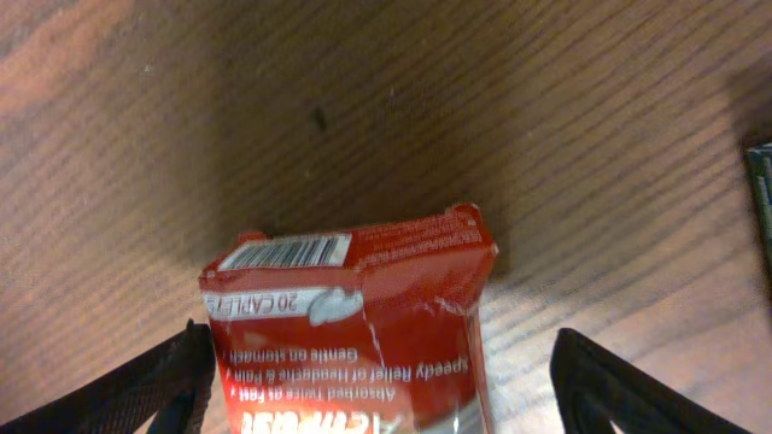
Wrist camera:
(1) Find the offset of the red packet from the fingertip point, expressed in the gripper frame. Round it.
Solution: The TCP reaches the red packet after a tool-frame translation of 1 cm to the left, 2 cm up and 1 cm back.
